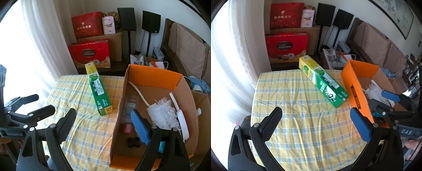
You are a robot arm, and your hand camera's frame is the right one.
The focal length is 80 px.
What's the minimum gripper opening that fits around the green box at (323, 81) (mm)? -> 65 mm
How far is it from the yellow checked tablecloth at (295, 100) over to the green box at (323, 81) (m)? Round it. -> 0.11 m
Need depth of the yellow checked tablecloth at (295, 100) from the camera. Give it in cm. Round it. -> 27 cm
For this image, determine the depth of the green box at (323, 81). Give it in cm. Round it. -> 26 cm
